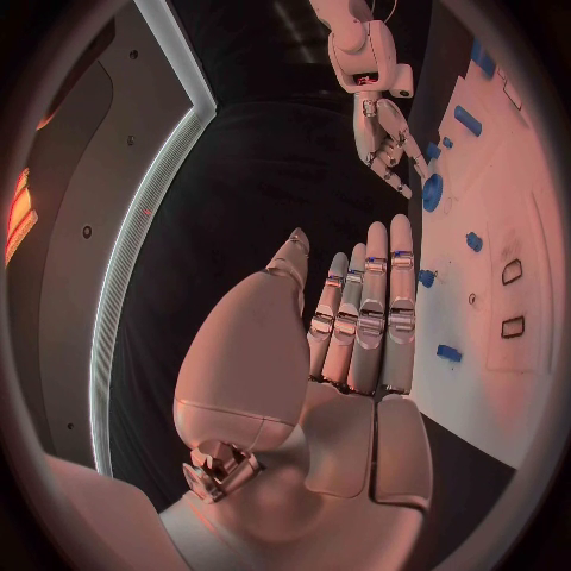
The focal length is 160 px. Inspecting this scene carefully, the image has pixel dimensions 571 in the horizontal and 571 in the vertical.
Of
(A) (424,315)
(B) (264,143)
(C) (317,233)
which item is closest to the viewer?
(A) (424,315)

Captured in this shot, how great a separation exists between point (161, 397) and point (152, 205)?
99.5 cm

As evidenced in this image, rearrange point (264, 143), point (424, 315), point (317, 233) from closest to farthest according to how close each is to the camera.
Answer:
point (424, 315), point (317, 233), point (264, 143)

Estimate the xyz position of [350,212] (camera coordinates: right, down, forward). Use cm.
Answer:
(24.0, -23.1, 58.7)

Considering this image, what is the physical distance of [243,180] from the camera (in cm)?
72.1

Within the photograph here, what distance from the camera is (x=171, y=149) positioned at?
2.749 ft

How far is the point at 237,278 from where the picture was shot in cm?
62.5

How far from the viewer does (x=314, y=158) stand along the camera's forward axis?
2.181 ft

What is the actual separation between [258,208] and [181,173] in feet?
2.517

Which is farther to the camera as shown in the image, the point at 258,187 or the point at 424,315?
the point at 258,187

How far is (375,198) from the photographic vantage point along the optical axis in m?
0.576

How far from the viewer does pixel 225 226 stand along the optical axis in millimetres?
681

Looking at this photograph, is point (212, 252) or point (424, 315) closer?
point (424, 315)

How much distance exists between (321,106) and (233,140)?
0.558 metres

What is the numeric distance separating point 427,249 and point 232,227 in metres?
0.684

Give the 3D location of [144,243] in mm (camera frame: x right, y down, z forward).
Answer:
(-992, -235, 833)

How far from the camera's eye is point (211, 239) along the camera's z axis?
26.95 inches

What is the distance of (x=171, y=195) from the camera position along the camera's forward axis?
85.7 centimetres

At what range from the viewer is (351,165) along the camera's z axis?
62.2cm

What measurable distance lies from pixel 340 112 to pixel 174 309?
47.27 inches

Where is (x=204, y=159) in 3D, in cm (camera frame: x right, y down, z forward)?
(-55.5, -65.9, 85.2)

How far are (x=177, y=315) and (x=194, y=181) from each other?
0.655 m
